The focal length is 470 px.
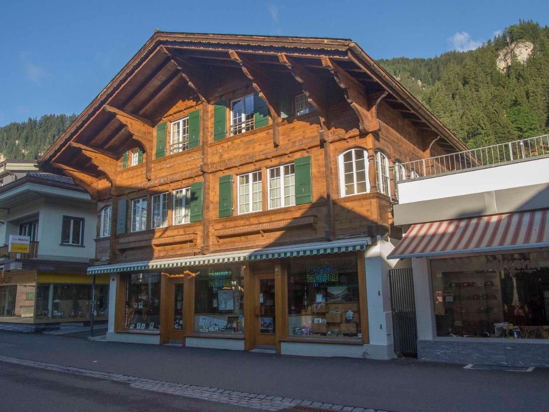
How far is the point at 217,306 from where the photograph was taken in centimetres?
1633

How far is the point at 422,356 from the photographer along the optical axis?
1197cm

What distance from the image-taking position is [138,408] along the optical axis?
25.4 feet

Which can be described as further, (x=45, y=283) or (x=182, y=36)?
(x=45, y=283)

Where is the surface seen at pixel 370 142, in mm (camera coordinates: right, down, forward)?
(2693, -1793, 13320)

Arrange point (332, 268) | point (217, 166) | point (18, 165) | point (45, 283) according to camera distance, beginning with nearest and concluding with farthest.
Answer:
1. point (332, 268)
2. point (217, 166)
3. point (45, 283)
4. point (18, 165)

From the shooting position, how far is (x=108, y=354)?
49.1 ft

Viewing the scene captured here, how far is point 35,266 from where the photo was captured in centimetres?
2447

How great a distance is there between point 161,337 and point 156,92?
952 cm

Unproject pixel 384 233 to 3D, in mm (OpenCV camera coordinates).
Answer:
(2933, 741, 12688)

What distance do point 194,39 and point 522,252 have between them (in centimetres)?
1151

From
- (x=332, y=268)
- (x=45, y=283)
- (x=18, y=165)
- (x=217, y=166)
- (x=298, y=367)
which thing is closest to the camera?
(x=298, y=367)

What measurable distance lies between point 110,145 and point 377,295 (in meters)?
14.1

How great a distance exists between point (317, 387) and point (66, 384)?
5.34m

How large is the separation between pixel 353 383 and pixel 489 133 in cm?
5705

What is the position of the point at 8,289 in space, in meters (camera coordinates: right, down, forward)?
(-15.70, 4.89, 27.92)

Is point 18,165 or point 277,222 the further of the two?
point 18,165

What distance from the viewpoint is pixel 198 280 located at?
55.9 feet

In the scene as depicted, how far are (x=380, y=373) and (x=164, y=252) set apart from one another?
10.5 metres

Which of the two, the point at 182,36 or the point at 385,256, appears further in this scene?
the point at 182,36

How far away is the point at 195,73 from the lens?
680 inches

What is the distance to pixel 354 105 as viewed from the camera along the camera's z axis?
12875 mm

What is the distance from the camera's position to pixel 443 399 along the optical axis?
25.8 feet
